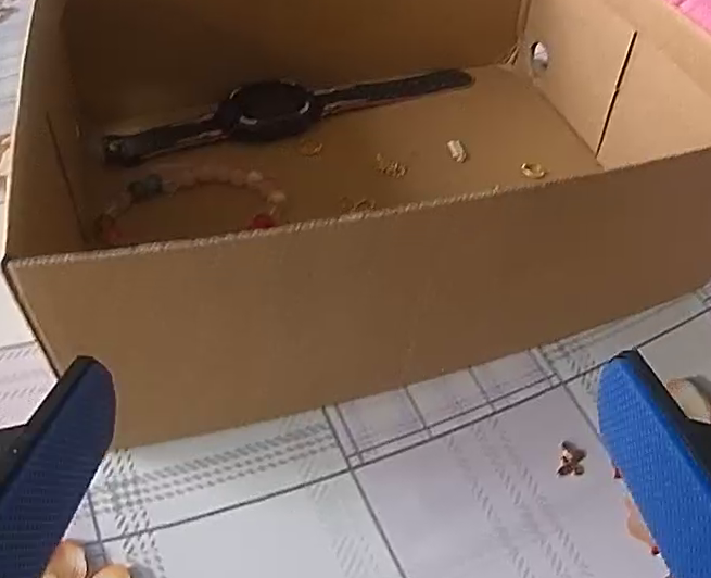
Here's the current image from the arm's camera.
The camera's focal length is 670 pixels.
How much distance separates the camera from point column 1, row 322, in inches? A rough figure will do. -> I'd estimate 11 inches.
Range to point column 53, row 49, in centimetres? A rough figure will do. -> 27 centimetres, roughly.
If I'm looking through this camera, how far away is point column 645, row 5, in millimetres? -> I'd estimate 298 millimetres.
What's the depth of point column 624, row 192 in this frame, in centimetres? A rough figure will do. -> Roughly 21 centimetres from the viewpoint.
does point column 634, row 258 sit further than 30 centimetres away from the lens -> no
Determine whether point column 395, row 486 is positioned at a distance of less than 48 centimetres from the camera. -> yes
